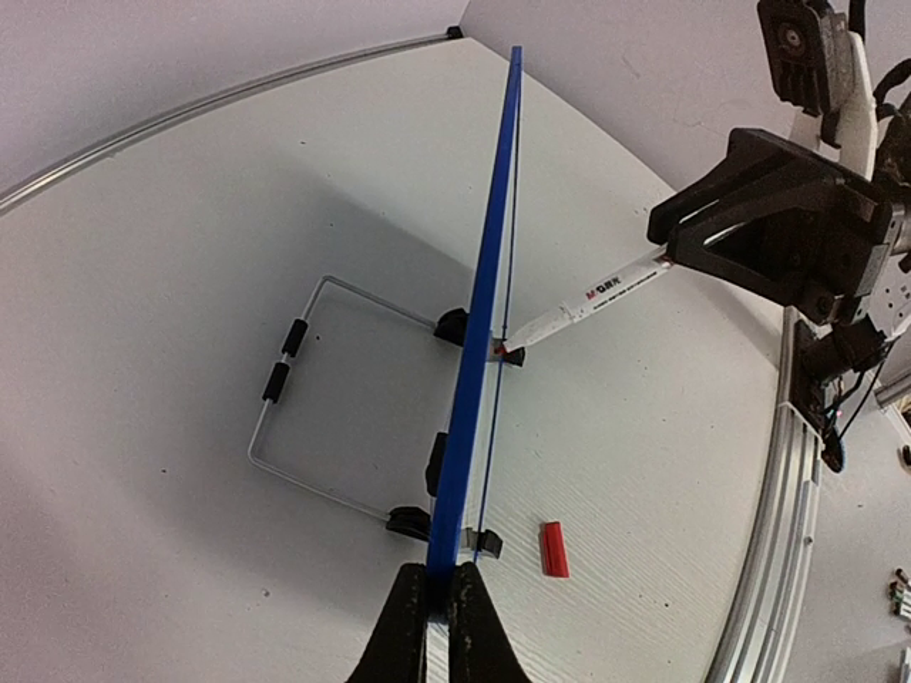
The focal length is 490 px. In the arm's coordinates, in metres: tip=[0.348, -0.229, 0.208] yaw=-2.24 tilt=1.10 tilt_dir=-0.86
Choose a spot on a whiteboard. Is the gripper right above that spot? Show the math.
Whiteboard: pixel (477, 327)
Spot straight below the gripper: (325, 609)
Error right in the picture ≈ 0.004 m
Error up in the picture ≈ 0.057 m
Picture right, in the arm's axes = (cos(yaw), sin(yaw)) = (cos(-2.24), sin(-2.24)) = (-0.620, -0.784)
Picture up, in the arm's axes = (-sin(yaw), cos(yaw)) = (0.784, -0.620)
Move = error right × picture right + error up × picture up = 0.004 × (-0.620, -0.784) + 0.057 × (0.784, -0.620) = (0.042, -0.038) m
Goal = tip + move = (0.348, -0.229) + (0.042, -0.038) = (0.390, -0.267) m
Length of the move = √(0.042² + (-0.038)²) = 0.057 m
Lined up (within 0.02 m)? 0.057 ≥ 0.02, so no
